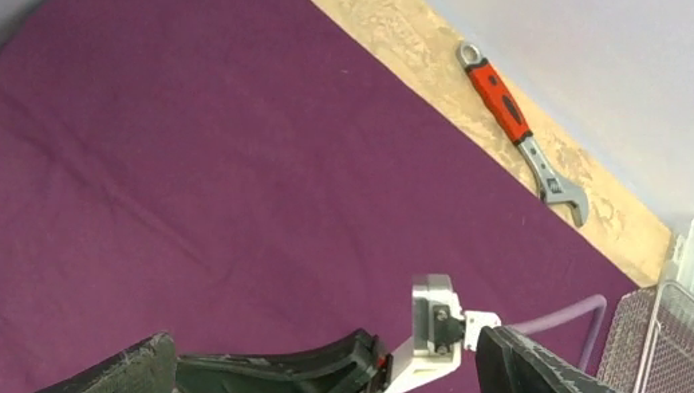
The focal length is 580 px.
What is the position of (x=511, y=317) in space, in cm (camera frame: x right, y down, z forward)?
(17.3, 12.7, 59.3)

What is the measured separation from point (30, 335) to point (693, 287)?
2.317 ft

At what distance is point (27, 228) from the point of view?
17.15 inches

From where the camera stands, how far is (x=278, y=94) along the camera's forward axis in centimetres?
56.5

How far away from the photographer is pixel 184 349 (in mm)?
451

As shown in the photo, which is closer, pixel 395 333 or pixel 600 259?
pixel 395 333

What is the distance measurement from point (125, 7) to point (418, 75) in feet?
0.997

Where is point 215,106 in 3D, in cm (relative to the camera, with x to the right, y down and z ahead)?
(-11.9, -8.0, 53.3)

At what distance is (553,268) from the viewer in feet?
2.093

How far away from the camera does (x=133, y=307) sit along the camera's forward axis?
1.465ft

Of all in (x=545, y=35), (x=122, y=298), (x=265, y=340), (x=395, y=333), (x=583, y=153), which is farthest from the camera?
(x=583, y=153)

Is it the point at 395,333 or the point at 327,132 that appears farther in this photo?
the point at 327,132

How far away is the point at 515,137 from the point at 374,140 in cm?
18.4

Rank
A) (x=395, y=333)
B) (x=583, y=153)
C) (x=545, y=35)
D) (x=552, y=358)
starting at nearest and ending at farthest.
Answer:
1. (x=552, y=358)
2. (x=395, y=333)
3. (x=545, y=35)
4. (x=583, y=153)

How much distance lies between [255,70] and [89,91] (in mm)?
150

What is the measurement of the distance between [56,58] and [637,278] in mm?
667

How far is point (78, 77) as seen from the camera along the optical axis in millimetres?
491

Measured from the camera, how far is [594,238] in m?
0.684

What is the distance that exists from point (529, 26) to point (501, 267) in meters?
0.280

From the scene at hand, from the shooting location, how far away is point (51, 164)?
0.458m

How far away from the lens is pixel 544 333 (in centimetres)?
60.3

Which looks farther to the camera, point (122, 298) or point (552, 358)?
point (122, 298)

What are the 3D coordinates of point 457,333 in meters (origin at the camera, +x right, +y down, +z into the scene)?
(0.060, 0.074, 0.305)
